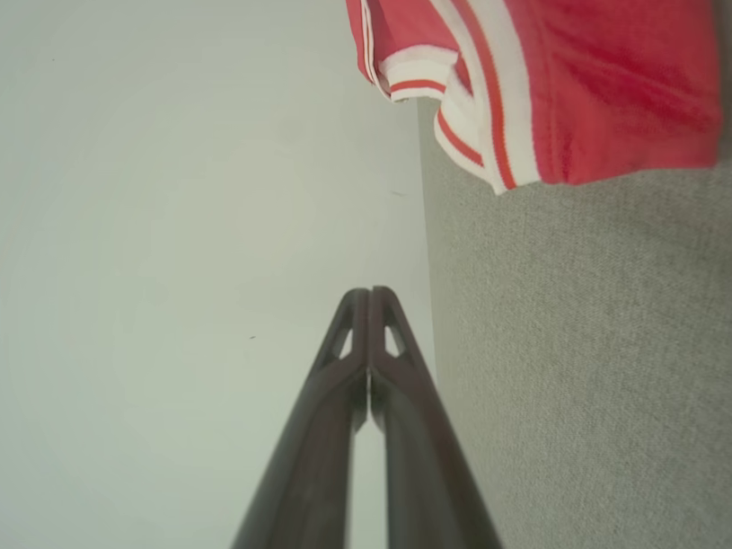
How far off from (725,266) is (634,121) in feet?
0.16

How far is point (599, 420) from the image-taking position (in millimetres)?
187

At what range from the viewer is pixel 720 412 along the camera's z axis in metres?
0.13

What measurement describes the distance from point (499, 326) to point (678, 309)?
14.6 cm

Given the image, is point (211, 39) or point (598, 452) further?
point (211, 39)

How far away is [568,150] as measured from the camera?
11.3 centimetres

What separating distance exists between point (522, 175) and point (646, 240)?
0.188 feet

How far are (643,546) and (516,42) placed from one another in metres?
0.19

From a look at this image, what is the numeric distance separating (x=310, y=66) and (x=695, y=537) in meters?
0.48

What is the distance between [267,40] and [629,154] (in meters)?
0.43

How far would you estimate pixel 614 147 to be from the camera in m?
0.11

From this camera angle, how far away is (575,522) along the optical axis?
0.22 meters

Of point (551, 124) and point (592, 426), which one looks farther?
point (592, 426)

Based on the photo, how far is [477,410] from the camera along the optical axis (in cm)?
34.4

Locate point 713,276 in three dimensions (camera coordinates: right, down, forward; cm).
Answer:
(9.8, 0.1, 11.9)

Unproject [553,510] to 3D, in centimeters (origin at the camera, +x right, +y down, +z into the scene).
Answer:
(10.3, 12.9, 24.1)

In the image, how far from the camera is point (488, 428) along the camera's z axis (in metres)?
0.33

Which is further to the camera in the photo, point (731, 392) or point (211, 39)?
point (211, 39)

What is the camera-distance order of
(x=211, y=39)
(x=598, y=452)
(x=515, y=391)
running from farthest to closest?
1. (x=211, y=39)
2. (x=515, y=391)
3. (x=598, y=452)

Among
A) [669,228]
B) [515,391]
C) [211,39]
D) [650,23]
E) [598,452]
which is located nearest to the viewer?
[650,23]

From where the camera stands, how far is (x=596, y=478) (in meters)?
0.20

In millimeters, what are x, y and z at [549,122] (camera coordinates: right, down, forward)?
(48, -40, 112)

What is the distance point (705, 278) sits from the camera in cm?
12.3
